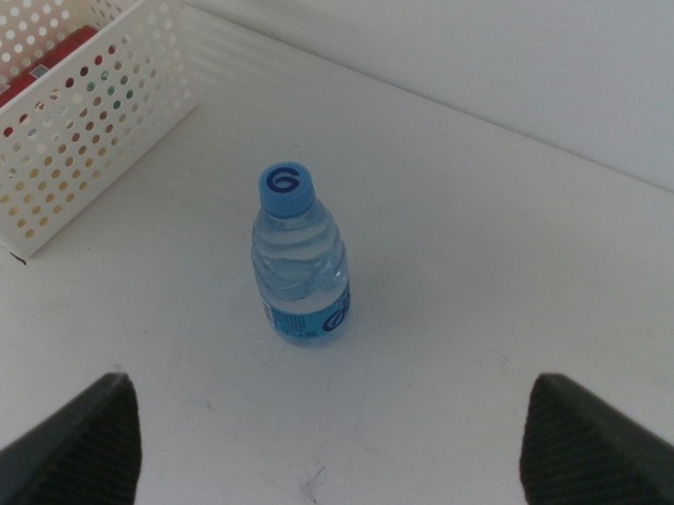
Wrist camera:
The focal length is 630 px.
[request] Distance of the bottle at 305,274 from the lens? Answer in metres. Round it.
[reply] Close to 0.39 m.
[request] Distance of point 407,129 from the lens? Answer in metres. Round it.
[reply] Close to 0.61 m.
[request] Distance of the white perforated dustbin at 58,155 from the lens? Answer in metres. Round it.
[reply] Close to 0.50 m.
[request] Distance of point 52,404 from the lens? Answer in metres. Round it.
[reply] Close to 0.46 m.
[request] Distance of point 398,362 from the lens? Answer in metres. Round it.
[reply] Close to 0.47 m.
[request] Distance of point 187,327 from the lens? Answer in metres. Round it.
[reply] Close to 0.49 m.
